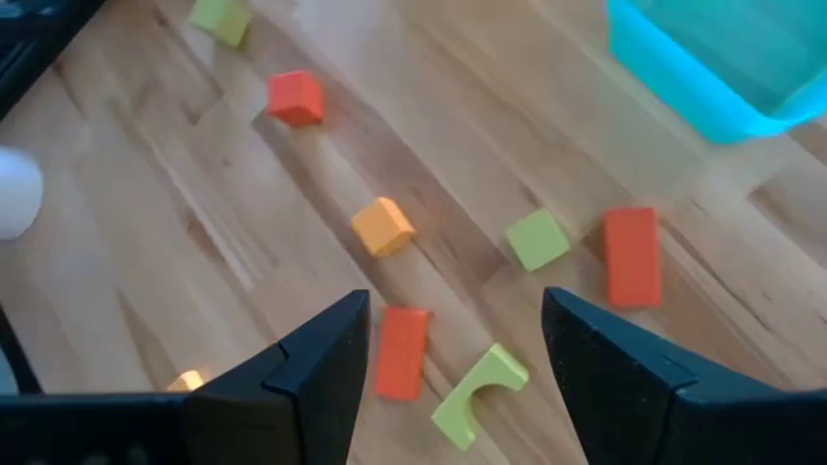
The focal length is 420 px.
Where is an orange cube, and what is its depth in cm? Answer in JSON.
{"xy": [383, 227], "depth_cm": 28.7}
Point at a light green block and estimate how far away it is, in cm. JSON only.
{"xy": [538, 240], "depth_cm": 25.9}
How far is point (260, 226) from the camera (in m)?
0.345
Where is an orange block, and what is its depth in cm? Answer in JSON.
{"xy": [633, 251], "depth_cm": 25.8}
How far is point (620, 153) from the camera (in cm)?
28.0
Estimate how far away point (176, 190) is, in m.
0.372
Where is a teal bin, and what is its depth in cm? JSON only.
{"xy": [728, 56], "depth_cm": 26.8}
